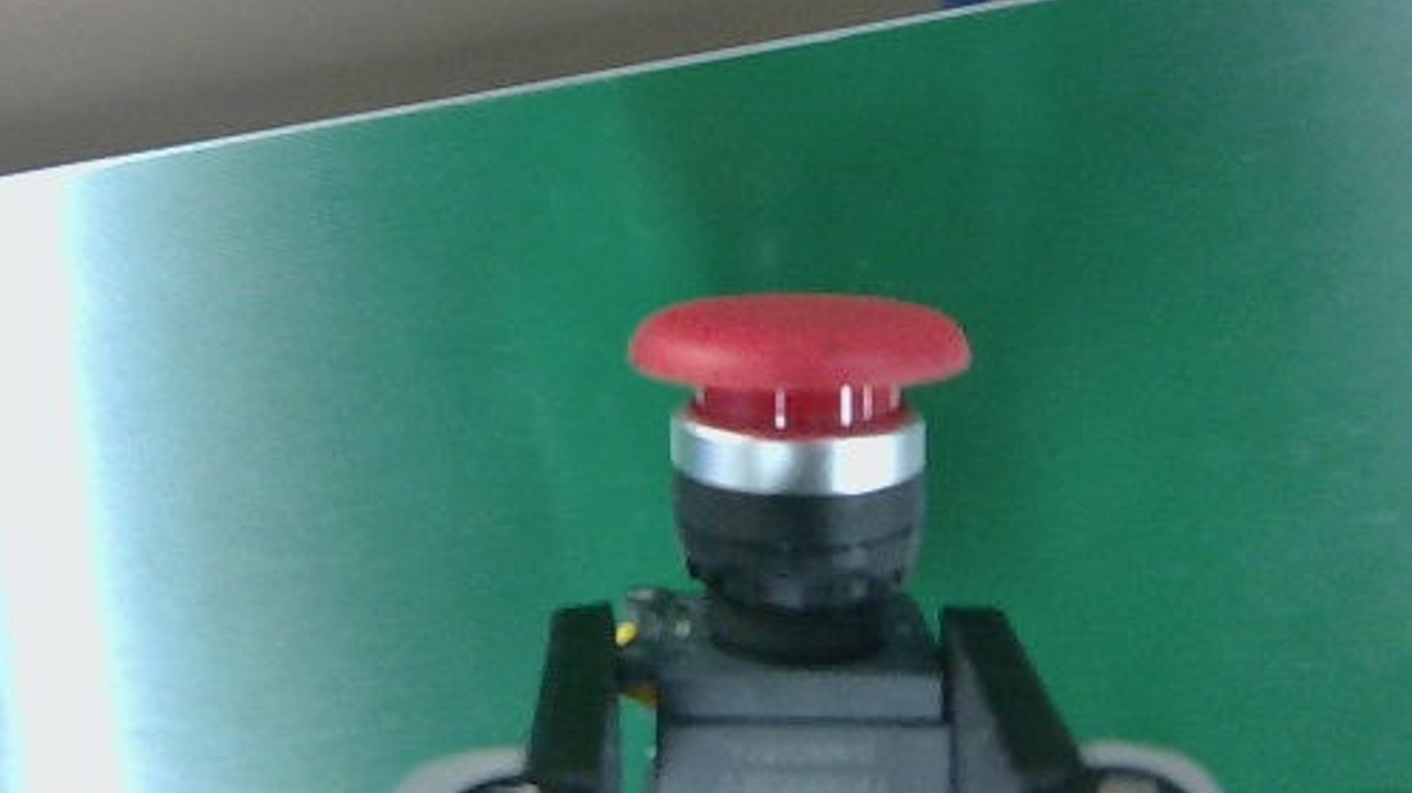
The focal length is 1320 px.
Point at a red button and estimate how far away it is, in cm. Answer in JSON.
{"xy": [777, 365], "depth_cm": 15.1}
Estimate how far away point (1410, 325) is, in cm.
21.7
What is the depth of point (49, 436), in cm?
20.4
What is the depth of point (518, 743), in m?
0.211
